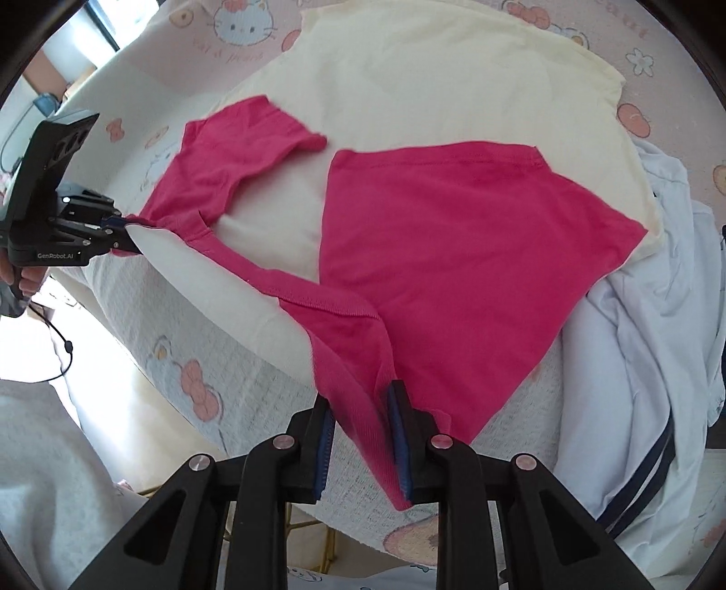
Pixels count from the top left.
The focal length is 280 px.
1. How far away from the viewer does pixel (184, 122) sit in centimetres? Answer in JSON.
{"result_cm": 32.2}
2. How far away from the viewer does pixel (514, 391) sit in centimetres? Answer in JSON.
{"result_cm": 14.0}
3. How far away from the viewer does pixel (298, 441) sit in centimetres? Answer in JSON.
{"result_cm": 6.9}
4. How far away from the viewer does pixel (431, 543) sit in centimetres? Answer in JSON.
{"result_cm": 12.5}
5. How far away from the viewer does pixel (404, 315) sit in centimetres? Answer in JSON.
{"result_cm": 15.7}
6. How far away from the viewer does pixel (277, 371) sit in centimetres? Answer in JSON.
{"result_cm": 16.3}
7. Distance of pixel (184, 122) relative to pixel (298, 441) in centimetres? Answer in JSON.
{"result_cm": 52.0}
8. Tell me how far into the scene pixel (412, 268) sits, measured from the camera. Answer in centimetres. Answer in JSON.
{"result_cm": 16.5}
